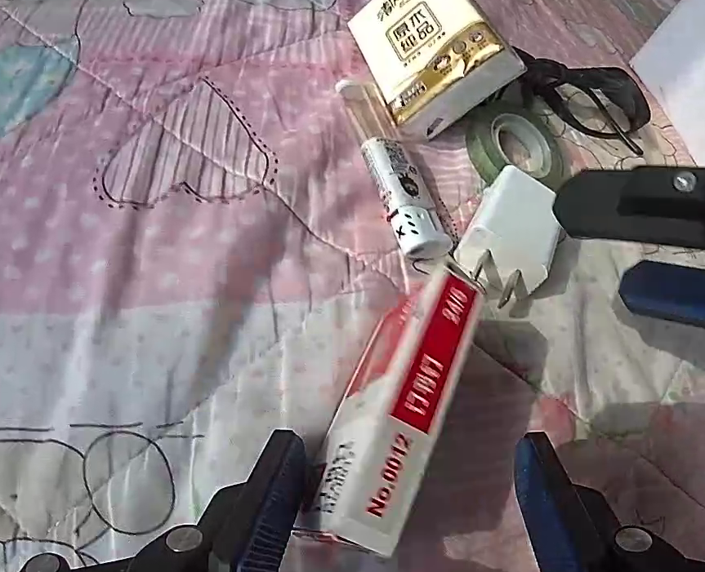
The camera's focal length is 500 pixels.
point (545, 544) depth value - 8.5 cm.
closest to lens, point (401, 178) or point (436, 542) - Point (436, 542).
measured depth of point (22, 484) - 10.1 cm.
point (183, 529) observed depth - 8.1 cm.
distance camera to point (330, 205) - 17.0 cm.
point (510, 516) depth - 13.2 cm.
